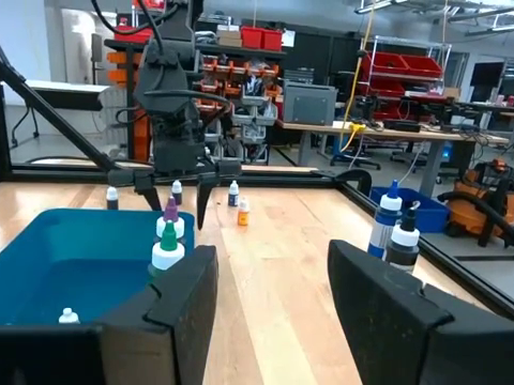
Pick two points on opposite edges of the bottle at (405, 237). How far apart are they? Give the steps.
Actual size ≈ 2.7 cm
Opposite edges: (392, 233), (417, 242)
Size in the image = √((417 − 392)² + (242 − 233)²) = 27 px
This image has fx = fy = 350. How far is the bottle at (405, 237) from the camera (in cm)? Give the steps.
Depth = focal length × actual size ÷ size in the image = 350 × 2.7 ÷ 27 = 35.0 cm
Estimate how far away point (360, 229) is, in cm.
61.1
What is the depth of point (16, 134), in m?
3.484
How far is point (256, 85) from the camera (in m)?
2.152
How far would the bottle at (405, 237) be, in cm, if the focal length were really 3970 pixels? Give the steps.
Depth = focal length × actual size ÷ size in the image = 3970 × 2.7 ÷ 27 = 397.0 cm
